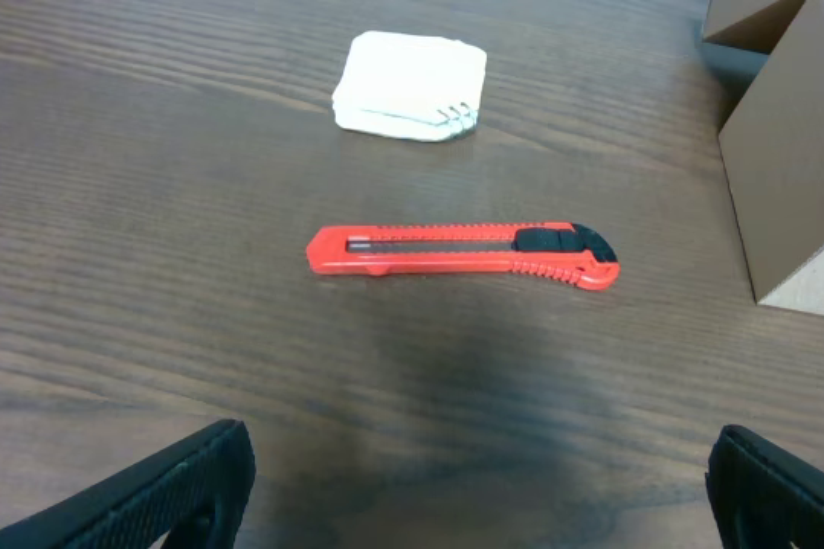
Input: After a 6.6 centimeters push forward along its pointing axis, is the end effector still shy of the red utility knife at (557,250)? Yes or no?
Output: yes
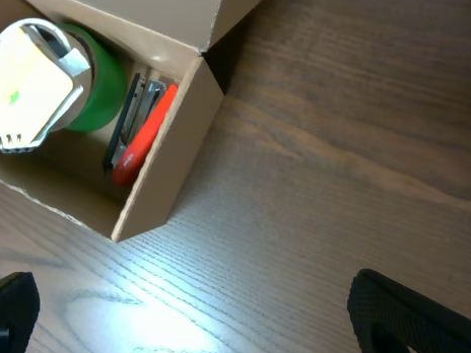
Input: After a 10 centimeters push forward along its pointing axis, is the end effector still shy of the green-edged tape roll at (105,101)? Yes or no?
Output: yes
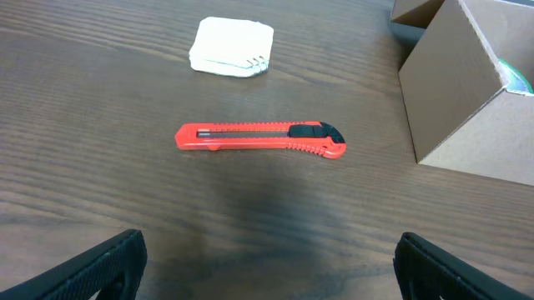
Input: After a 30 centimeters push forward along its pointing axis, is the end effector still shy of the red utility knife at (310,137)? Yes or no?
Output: no
